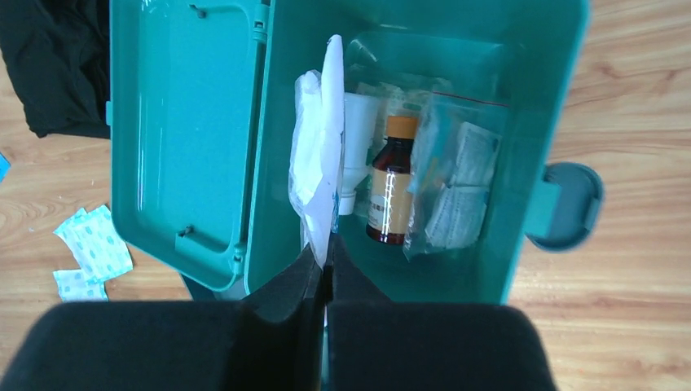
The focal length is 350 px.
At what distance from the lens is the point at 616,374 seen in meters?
0.289

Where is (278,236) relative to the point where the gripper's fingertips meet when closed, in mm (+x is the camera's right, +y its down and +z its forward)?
(-41, 12, 108)

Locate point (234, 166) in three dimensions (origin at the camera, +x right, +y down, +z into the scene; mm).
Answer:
(-78, -20, 254)

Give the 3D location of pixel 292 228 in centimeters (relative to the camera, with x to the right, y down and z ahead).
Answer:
(-3.9, 2.7, 27.6)

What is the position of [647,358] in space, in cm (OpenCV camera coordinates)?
(24.6, 13.3, 28.0)

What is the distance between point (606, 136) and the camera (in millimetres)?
262

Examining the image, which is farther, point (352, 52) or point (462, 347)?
point (352, 52)

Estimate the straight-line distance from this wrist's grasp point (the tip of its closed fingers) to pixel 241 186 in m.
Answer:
0.116

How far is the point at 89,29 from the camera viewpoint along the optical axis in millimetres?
351

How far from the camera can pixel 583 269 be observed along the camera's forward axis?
28.2 cm

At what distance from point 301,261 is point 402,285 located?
208 mm

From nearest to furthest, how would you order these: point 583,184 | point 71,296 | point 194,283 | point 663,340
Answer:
1. point 583,184
2. point 663,340
3. point 194,283
4. point 71,296

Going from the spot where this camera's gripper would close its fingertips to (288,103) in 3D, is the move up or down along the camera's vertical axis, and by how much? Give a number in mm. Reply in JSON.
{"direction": "up", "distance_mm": 77}

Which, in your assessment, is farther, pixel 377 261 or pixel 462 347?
pixel 377 261

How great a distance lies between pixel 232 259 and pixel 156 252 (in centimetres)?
8.2

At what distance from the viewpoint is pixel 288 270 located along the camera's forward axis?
0.327ft

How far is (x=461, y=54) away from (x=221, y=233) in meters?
0.239

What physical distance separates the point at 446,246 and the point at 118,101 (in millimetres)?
291

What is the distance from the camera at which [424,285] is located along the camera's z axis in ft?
0.974

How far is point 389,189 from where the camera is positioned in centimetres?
26.8

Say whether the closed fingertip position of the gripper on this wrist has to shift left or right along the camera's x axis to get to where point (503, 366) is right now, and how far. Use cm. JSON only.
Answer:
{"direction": "right", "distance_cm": 2.0}

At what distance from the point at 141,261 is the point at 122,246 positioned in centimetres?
3.0

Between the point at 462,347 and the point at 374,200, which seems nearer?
the point at 462,347

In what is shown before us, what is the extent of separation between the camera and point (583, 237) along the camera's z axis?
0.184 m

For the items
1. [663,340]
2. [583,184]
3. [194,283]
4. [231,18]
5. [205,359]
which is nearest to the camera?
[205,359]

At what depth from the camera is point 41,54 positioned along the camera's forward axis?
369 mm

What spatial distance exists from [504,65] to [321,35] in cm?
14.5
